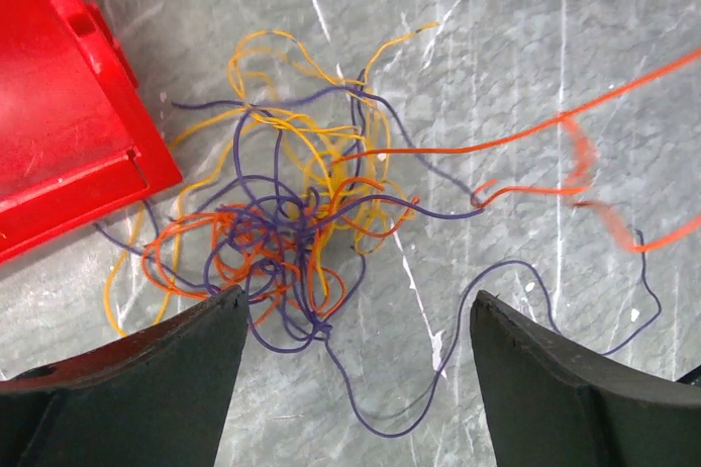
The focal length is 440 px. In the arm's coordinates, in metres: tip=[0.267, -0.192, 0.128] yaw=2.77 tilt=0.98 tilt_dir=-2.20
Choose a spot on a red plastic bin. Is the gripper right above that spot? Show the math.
Red plastic bin: pixel (61, 156)
Going straight down, the gripper lands at: (297, 282)
Gap right in the image ≈ -0.120 m
Gap up in the image ≈ 0.064 m
Image right, in the arm's axes = (cos(yaw), sin(yaw)) = (cos(2.77), sin(2.77)) = (-0.932, 0.363)
Image up, in the arm's axes = (-sin(yaw), cos(yaw)) = (-0.363, -0.932)
Move = gap right × image right + gap up × image up = -0.120 × (-0.932, 0.363) + 0.064 × (-0.363, -0.932) = (0.089, -0.103) m
Target = tip + move = (0.267, -0.192) + (0.089, -0.103) = (0.356, -0.295) m
Length of the move = √(0.089² + (-0.103)²) = 0.136 m
Lined up (within 0.02 m)? 0.136 ≥ 0.02, so no
